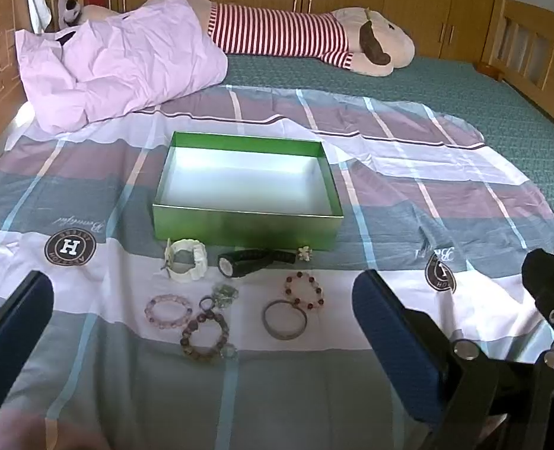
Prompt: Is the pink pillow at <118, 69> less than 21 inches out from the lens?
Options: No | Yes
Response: No

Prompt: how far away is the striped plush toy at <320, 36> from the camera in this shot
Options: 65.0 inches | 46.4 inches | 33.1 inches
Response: 46.4 inches

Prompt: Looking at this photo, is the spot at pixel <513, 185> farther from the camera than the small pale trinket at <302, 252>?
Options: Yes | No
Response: Yes

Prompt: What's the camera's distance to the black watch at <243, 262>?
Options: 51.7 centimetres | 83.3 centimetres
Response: 51.7 centimetres

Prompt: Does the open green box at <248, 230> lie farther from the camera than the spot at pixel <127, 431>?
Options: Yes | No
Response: Yes

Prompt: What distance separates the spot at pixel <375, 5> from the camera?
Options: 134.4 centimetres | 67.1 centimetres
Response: 134.4 centimetres

